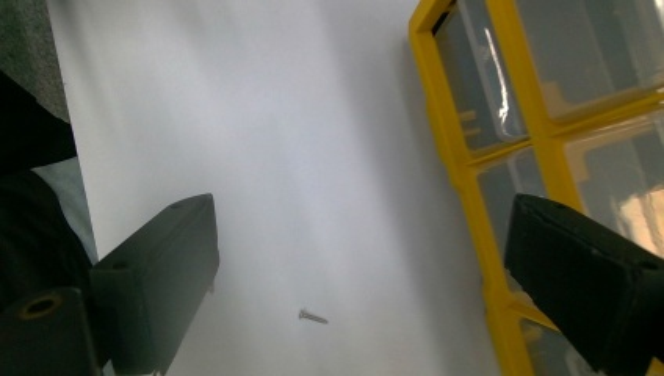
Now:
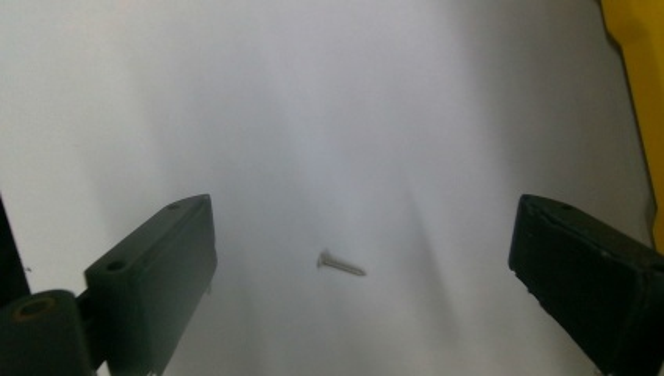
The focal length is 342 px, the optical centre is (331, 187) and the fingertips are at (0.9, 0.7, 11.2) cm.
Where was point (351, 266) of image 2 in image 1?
[319, 317]
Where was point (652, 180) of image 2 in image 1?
[480, 265]
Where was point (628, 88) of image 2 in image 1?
[465, 214]
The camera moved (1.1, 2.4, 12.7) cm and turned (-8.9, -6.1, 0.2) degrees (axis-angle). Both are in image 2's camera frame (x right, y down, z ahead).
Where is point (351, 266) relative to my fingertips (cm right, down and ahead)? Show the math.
Match in image 1: (319, 317)
Lens distortion: small
Corrected for the turn = (319, 317) rotated by (8.9, 6.1, -0.2) degrees = (356, 259)
Disparity in y = 259 − 266 = -7 px, too small to triangulate
Estimated depth ≈ 16.7 cm
Right of the camera = (x − centre x) × depth ÷ focal length = (351 − 331) × 16.7 ÷ 342 = 1.0 cm
Down from the camera = (y − centre y) × depth ÷ focal length = (266 − 187) × 16.7 ÷ 342 = 3.9 cm
Offset = (right, down, depth) − fingertips = (1.0, 3.9, 16.7) − (0.9, 0.7, 11.2) = (0.1, 3.2, 5.5) cm
If I closed now, would that point be between the fingertips? no
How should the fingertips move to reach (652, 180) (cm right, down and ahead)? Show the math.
Match in image 1: (480, 265)
Lens distortion: small
Corrected for the turn = (480, 265) rotated by (8.9, 6.1, -0.2) degrees = (522, 213)
Disparity in x = 522 − 652 = -130 px
Pixels from centre = 522 − 331 = 191 px
Depth = (focal length × move right − pixels from centre × move ahead) ÷ disparity = (342 × 1.1 − 191 × 12.7) ÷ (-130) = (376.2 − 2425.7) ÷ (-130) = -2049.5 ÷ (-130) = 15.8 cm
Right of the camera ≈ 15.0 cm
Down from the camera ≈ -0.3 cm
Offset = (right, down, depth) − fingertips = (15.0, -0.3, 15.8) − (0.9, 0.7, 11.2) = (14.1, -1.0, 4.6) cm
If I closed now, would that point be between the fingertips? no
